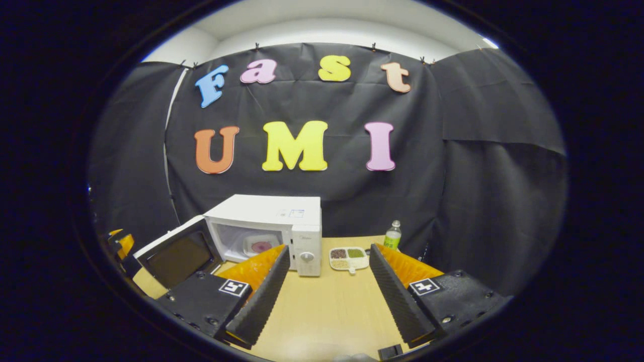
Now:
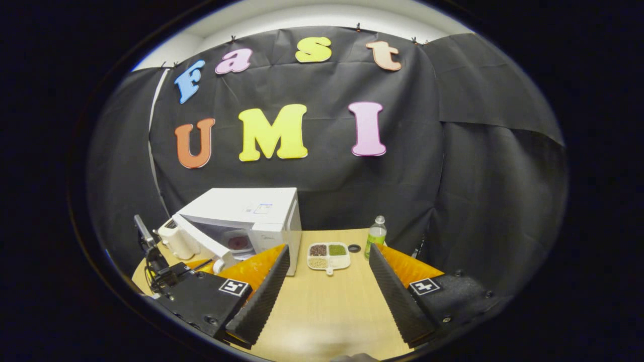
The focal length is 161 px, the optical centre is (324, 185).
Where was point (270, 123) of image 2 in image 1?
[294, 137]
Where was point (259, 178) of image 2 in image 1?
[279, 187]
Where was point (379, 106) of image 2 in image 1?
[390, 127]
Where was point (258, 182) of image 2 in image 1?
[278, 191]
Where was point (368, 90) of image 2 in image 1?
[381, 111]
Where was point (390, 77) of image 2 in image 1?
[401, 98]
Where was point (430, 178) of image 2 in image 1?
[433, 190]
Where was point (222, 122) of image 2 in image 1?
[246, 131]
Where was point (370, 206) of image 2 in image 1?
[380, 215]
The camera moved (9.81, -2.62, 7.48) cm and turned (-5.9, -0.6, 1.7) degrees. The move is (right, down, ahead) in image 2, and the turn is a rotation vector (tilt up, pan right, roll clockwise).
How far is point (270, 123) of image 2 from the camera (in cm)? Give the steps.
In image 1: (294, 137)
Lens distortion: too large to triangulate
Depth ≈ 69.6 cm
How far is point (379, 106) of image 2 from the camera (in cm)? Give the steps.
In image 1: (390, 127)
Lens distortion: too large to triangulate
Depth ≈ 65.7 cm
